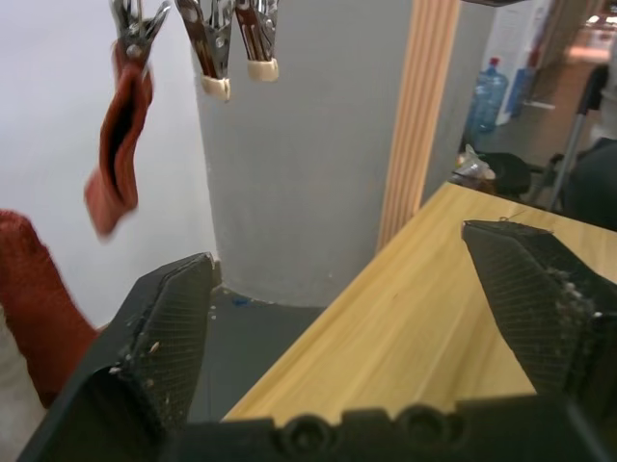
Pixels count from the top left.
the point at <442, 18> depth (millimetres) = 353
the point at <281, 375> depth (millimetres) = 270
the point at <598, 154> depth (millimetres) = 851
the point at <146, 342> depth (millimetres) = 67
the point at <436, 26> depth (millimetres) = 357
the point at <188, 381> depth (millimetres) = 81
